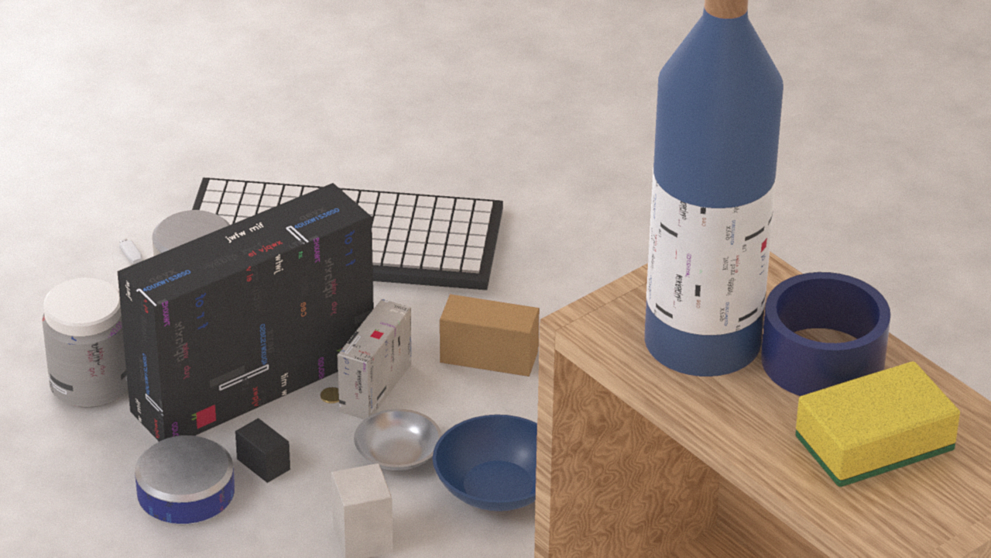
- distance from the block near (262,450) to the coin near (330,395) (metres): 0.13
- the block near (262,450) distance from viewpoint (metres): 2.49
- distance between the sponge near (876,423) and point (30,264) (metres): 1.03
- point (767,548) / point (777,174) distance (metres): 0.59
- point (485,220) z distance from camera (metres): 2.78
